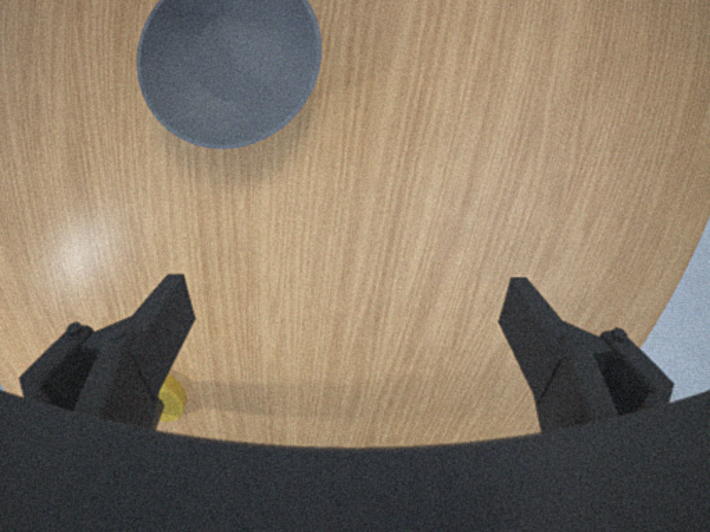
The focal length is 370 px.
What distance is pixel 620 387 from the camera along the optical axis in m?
0.07

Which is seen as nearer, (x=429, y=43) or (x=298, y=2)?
(x=298, y=2)

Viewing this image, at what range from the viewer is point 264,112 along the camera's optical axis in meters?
0.22

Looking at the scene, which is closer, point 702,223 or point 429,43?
point 429,43

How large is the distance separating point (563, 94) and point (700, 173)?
0.22 m

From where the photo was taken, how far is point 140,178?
0.836 feet

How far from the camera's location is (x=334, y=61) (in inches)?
8.76

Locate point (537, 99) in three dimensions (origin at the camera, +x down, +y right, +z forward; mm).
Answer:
(-128, 140, 237)

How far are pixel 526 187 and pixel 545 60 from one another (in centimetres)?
10.6

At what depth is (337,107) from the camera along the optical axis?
24.0 cm

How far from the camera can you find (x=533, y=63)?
22.3 cm

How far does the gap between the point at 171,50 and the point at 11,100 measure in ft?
0.60

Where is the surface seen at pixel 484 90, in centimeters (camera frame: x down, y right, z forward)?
(-12.8, 9.4, 23.5)

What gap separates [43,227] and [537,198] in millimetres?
460

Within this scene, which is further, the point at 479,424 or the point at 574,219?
the point at 479,424

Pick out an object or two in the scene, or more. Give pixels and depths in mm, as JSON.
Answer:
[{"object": "bowl", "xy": [228, 67], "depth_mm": 216}]

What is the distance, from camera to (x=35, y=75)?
0.641ft

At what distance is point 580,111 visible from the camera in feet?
0.79
